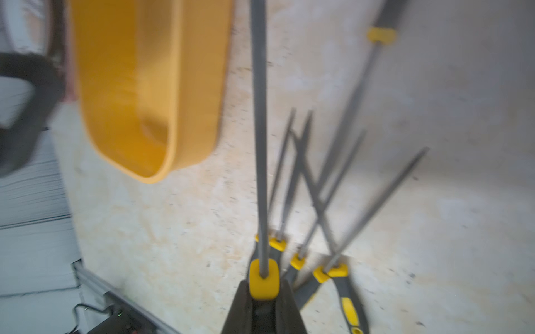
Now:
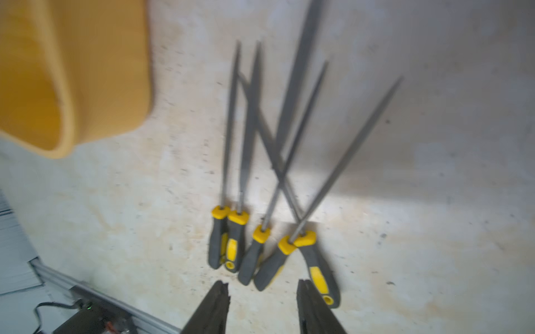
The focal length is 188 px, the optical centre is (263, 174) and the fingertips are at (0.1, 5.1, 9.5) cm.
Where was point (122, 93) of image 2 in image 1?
[200, 138]
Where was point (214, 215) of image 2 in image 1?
[256, 241]
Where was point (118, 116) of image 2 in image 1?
[194, 155]
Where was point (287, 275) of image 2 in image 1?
[318, 305]
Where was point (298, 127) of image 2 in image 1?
[337, 175]
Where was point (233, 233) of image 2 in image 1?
[271, 258]
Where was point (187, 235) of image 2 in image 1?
[226, 255]
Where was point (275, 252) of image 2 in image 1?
[309, 280]
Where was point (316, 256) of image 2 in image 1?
[347, 288]
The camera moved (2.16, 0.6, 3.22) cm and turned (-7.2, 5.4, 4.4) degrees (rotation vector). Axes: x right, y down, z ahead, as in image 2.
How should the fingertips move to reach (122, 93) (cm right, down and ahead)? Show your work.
Same point in image 1: (200, 138)
Lens distortion: small
Without the rotation = (200, 138) rotated by (7.2, -5.4, -4.4) degrees = (173, 117)
Disparity in x = 173 − 122 = 51 px
Pixels from centre = 173 − 263 = -90 px
Depth = (focal length × move right − pixels from centre × move ahead) / disparity = (188 × 2.16 − (-90) × 3.22) / 51 = (406.08 − (-289.8)) / 51 = 695.88 / 51 = 13.6 cm
Right of the camera ≈ -10.3 cm
Down from the camera ≈ -5.5 cm
From the fingertips = (right, down, depth) − fingertips = (-10.3, -5.5, 13.6) − (0.1, 5.1, 9.5) = (-10.4, -10.6, 4.1) cm
Would closing now pinch that exact spot? no
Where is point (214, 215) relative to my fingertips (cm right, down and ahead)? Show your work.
Same point in image 1: (256, 241)
Lens distortion: small
Without the rotation = (256, 241) rotated by (7.2, -5.4, -4.4) degrees = (243, 217)
Disparity in x = 243 − 214 = 29 px
Pixels from centre = 243 − 263 = -20 px
Depth = (focal length × move right − pixels from centre × move ahead) / disparity = (188 × 2.16 − (-20) × 3.22) / 29 = (406.08 − (-64.4)) / 29 = 470.48 / 29 = 16.2 cm
Right of the camera ≈ -4.3 cm
Down from the camera ≈ 3.3 cm
From the fingertips = (right, down, depth) − fingertips = (-4.3, 3.3, 16.2) − (0.1, 5.1, 9.5) = (-4.4, -1.8, 6.7) cm
Would closing now pinch that exact spot? no
